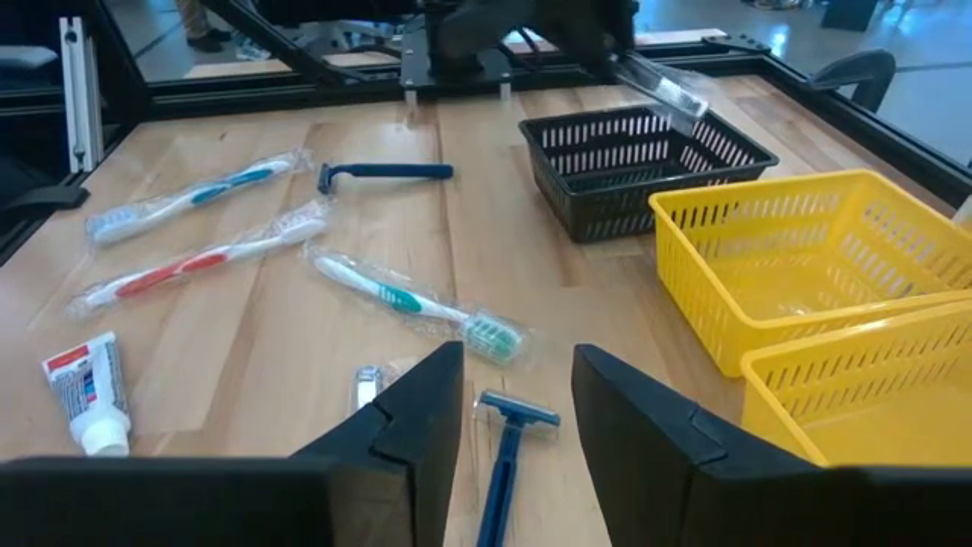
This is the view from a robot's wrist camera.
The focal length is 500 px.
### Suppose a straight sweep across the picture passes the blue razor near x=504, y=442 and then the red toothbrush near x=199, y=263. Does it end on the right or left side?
left

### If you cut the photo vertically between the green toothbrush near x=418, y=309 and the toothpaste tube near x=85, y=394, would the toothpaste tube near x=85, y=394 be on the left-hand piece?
yes

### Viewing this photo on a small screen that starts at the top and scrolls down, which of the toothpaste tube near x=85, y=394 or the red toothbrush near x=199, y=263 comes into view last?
the toothpaste tube

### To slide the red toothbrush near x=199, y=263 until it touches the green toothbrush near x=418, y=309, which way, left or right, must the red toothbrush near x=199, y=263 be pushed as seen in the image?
right

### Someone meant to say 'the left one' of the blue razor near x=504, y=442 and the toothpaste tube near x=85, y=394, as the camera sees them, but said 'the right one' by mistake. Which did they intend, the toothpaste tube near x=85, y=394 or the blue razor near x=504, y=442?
the toothpaste tube

